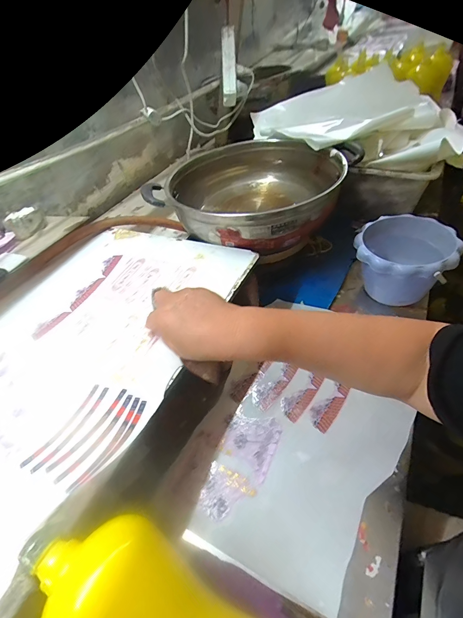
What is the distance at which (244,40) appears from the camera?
3.380 feet

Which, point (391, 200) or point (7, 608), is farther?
point (391, 200)

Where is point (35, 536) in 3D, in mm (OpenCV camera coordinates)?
(-161, 187, 263)

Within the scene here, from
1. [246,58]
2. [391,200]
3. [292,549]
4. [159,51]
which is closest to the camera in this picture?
[292,549]

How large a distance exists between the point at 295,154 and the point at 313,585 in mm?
757

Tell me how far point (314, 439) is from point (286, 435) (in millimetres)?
38

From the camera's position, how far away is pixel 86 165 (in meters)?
0.895

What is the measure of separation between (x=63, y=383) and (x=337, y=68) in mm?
1578

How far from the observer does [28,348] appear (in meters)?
0.468

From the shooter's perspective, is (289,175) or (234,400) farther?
(289,175)

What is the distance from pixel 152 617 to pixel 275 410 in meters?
0.288

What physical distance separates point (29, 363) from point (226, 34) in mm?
836

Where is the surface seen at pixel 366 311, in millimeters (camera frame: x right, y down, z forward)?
(253, 4, 598)

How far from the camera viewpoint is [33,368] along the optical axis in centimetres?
44.1

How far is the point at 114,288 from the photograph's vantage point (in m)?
0.536

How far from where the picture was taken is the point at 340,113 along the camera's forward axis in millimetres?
912

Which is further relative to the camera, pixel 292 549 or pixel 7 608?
pixel 292 549

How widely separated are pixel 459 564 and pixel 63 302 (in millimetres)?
574

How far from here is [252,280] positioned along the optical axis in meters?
0.535

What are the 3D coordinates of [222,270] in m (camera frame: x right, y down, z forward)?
(-0.015, -0.063, 0.520)

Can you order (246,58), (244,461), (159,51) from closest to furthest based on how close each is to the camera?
(244,461) < (159,51) < (246,58)

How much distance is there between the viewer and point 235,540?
0.370 meters

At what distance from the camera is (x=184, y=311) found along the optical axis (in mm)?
344
